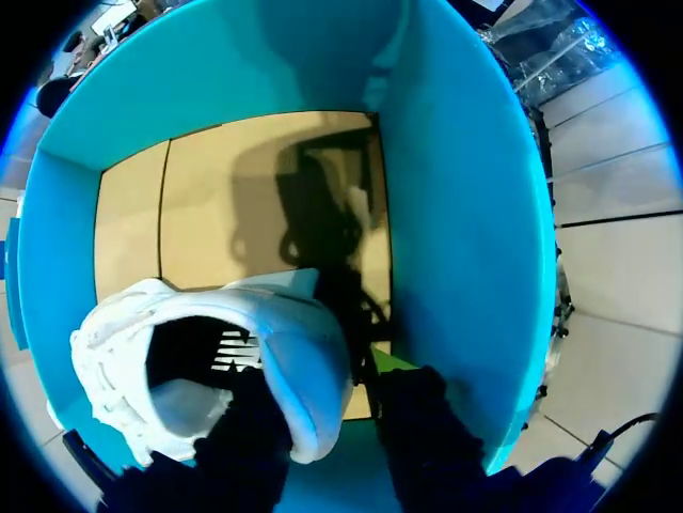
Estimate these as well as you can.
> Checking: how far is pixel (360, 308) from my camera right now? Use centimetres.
About 17.2 centimetres
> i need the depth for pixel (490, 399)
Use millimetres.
About 54 millimetres
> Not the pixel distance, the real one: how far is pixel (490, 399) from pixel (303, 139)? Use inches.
About 8.2 inches
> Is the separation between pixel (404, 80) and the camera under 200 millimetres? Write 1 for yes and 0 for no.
1
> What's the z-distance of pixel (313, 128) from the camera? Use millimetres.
About 170 millimetres
